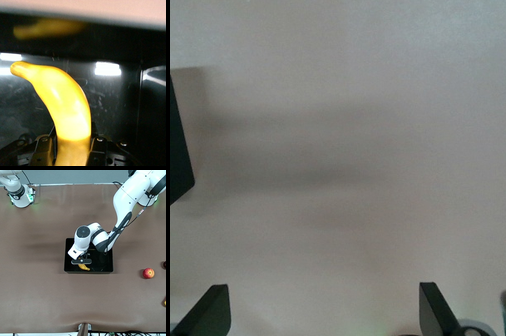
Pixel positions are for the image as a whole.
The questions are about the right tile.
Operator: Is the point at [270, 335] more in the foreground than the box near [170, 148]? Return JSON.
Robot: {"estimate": false}
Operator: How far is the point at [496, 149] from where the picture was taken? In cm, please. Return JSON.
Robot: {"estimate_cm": 52.0}
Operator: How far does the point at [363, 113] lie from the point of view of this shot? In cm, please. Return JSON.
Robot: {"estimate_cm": 54.3}
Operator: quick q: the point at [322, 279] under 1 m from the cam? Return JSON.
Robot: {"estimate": true}
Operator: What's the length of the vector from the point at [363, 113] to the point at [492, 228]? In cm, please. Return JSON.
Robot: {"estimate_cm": 30.6}
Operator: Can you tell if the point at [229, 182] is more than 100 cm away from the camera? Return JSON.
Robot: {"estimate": false}
